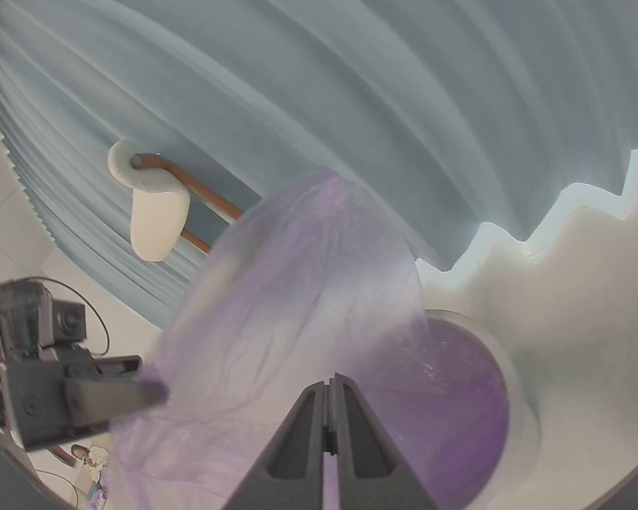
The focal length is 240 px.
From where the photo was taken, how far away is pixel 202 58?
32.8cm

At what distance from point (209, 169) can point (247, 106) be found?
0.162 meters

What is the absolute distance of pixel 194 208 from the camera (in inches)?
26.44

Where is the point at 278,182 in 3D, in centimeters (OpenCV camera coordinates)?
(-9.1, -16.4, 52.9)

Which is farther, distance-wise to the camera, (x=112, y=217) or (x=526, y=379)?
(x=112, y=217)

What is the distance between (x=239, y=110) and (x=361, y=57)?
10.87 inches

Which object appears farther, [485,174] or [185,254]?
[185,254]

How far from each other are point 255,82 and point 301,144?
0.455 ft

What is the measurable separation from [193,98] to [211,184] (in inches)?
7.93

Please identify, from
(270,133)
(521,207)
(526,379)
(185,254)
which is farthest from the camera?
(185,254)

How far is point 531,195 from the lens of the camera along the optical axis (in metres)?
0.337

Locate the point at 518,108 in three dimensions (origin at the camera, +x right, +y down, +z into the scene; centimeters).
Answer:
(32.2, -24.6, 28.2)

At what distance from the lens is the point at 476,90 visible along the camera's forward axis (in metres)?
0.279

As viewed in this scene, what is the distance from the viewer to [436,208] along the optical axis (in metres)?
0.467

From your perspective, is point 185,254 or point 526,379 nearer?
point 526,379

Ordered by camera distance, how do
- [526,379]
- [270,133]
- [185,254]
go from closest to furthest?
[526,379], [270,133], [185,254]

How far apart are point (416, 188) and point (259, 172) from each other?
337mm

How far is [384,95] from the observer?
38.0 centimetres

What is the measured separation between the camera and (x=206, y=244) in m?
0.764

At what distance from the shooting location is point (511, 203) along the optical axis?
34.4 centimetres

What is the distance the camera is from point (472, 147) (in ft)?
1.034

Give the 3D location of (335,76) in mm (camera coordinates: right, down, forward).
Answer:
(26, -314, 365)

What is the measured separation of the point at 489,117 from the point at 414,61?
14.7 centimetres
